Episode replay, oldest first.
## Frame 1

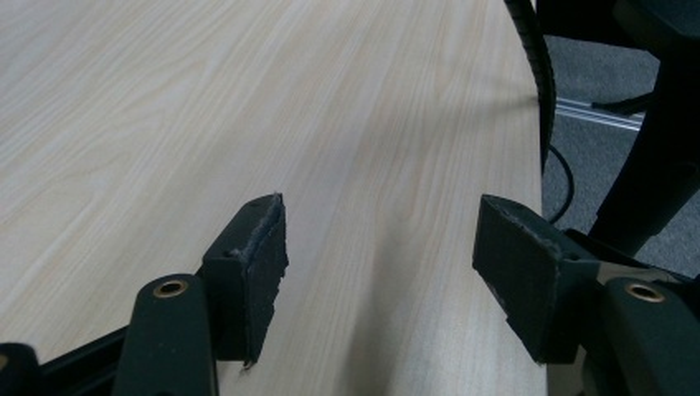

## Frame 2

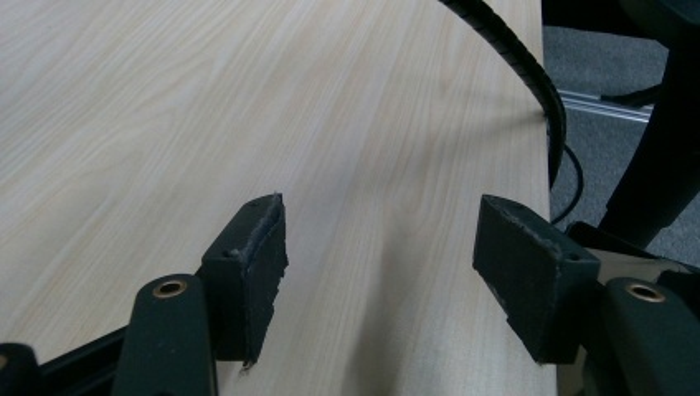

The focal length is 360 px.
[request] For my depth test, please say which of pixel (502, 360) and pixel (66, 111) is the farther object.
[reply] pixel (66, 111)
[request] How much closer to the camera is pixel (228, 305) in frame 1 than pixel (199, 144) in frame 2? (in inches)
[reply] 5.6 inches
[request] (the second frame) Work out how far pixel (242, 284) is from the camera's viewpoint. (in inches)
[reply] roughly 2.8 inches
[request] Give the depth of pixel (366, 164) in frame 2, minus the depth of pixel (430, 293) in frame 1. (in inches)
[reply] 1.7 inches
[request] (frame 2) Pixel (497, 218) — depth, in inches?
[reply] roughly 3.6 inches
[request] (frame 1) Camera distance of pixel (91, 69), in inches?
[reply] roughly 9.8 inches
